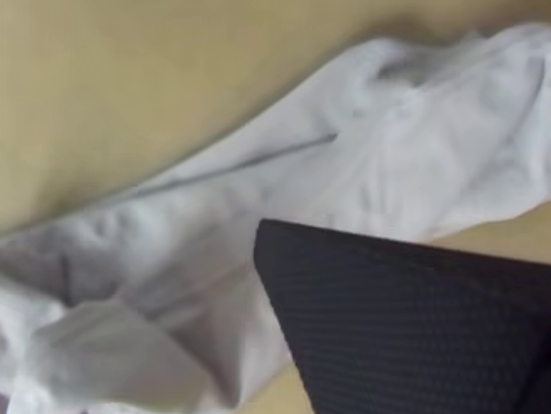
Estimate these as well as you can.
Query: Which object has the greater depth, the spot at 190,106 or the spot at 435,179?
Result: It's the spot at 190,106.
Query: Estimate how far from the lens the spot at 321,258 is. Roughly is fine.
Result: It's 4 inches away.
Query: distance from camera to the spot at 533,354? Roughly is fine.
Result: It's 2 inches away.
Query: I need the actual distance from the spot at 32,280 to the spot at 321,258, not the on-screen one. Roughly is fine.
Result: roughly 12 inches
Query: So how far away from us is the spot at 430,132 in this picture? Roughly is fine.
Result: It's about 12 inches away.
Query: What depth does the camera see the spot at 32,280 at? Roughly is fine.
Result: Approximately 14 inches.
Query: What is the distance between the camera and the spot at 387,64? Roughly is fine.
Result: Roughly 13 inches.
